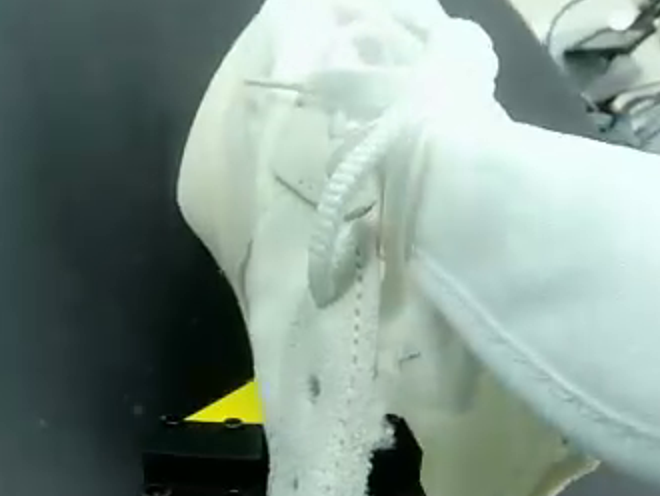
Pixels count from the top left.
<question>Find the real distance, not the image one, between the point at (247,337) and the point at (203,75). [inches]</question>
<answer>5.4 inches</answer>
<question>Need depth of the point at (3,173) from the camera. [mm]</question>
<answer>174 millimeters</answer>
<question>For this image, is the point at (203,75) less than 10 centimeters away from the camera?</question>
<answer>no</answer>
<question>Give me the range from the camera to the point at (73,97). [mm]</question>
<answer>189 millimeters</answer>
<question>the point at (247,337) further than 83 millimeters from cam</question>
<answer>yes</answer>
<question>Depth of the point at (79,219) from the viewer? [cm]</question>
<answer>17.9 centimeters</answer>
